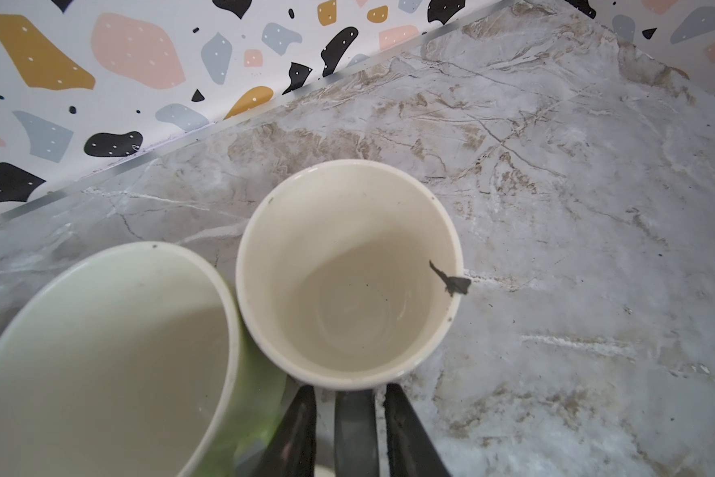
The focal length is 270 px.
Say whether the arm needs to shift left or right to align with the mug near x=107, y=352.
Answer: Left
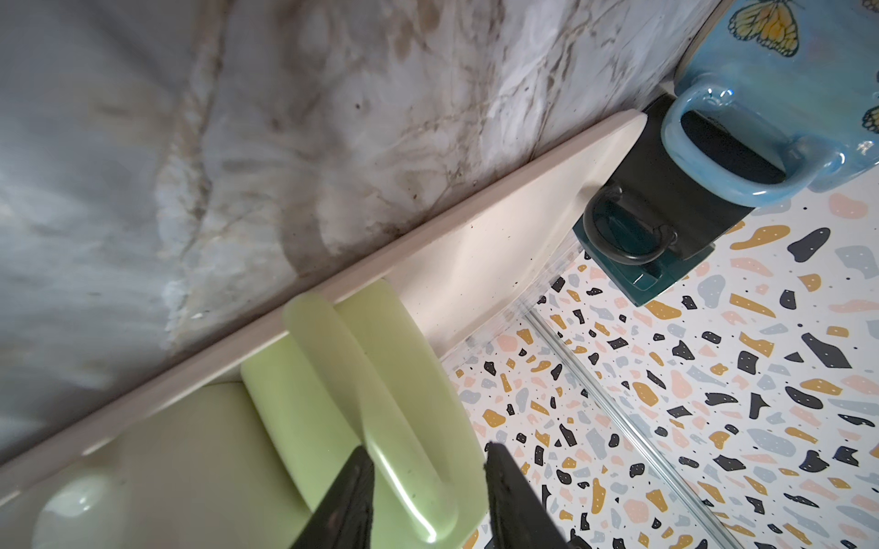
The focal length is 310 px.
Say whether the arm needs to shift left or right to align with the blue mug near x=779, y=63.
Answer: Right
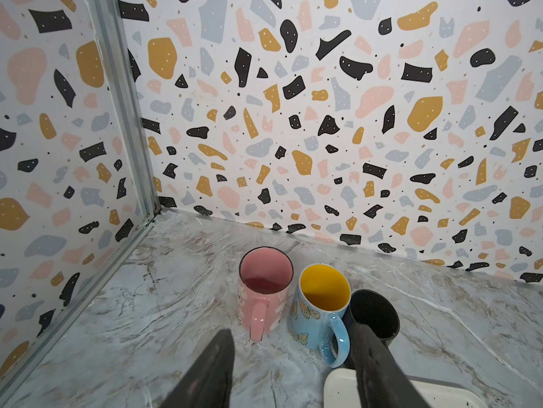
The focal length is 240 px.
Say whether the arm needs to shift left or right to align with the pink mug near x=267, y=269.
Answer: Left
